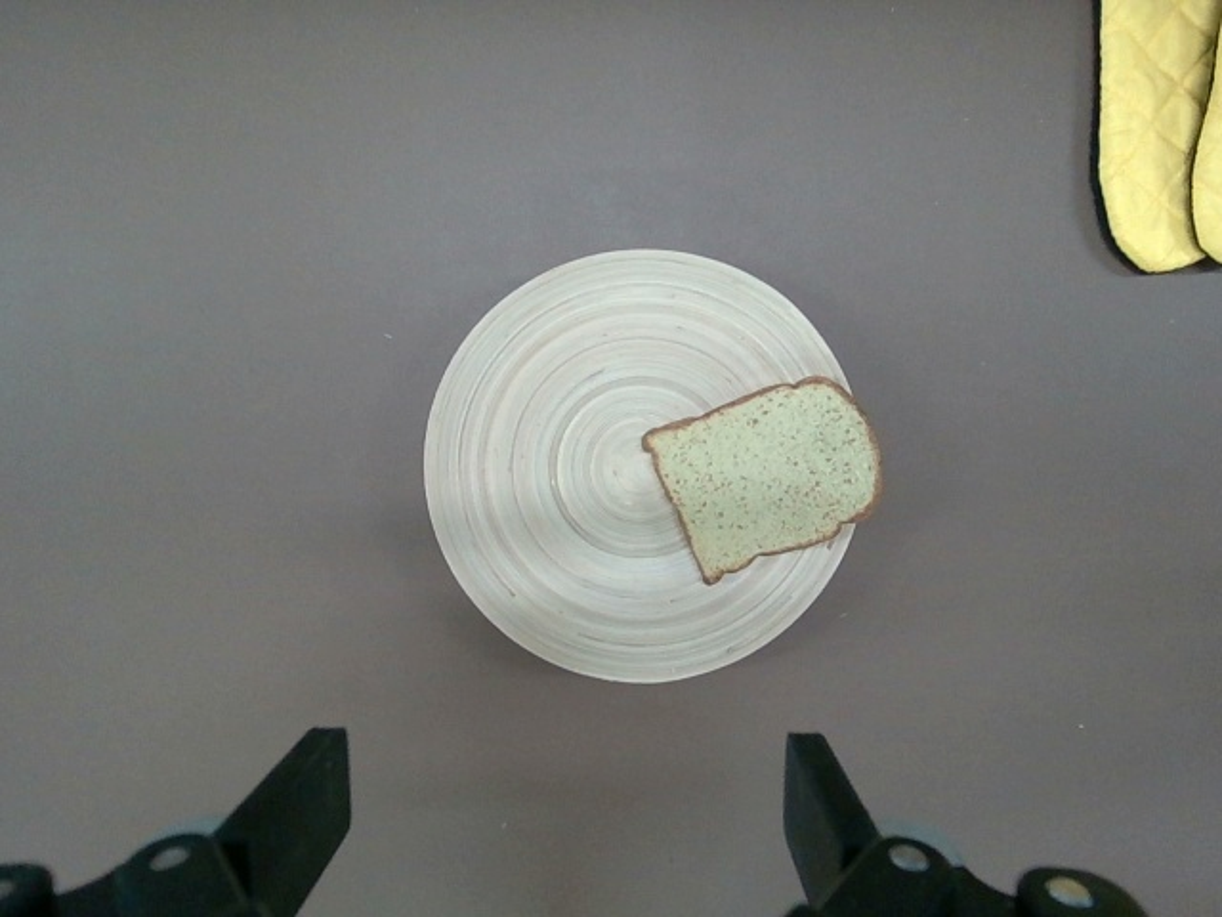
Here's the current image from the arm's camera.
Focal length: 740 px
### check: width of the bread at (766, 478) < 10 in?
yes

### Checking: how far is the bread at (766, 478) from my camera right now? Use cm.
Looks like 49.8 cm.

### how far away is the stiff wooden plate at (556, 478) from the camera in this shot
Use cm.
About 53.3 cm from the camera.

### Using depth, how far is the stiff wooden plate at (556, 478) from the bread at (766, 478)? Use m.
approx 0.148 m

